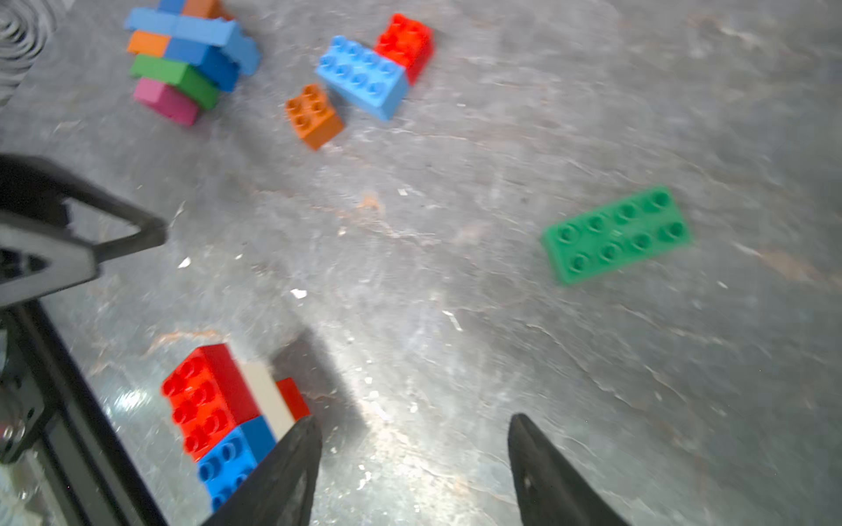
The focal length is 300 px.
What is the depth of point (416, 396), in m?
0.190
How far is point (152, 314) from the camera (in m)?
0.254
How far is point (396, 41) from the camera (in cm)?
21.2
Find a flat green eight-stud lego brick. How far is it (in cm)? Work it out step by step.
Location: (615, 235)
Opposite edges: (603, 206), (625, 264)
Size in the image = sqrt((625 - 603)^2 + (264 - 206)^2) = 62 px
Actual size ≈ 3.2 cm
Distance = focal length * actual size / size in the image = 300 * 3.2 / 62 = 15.5 cm
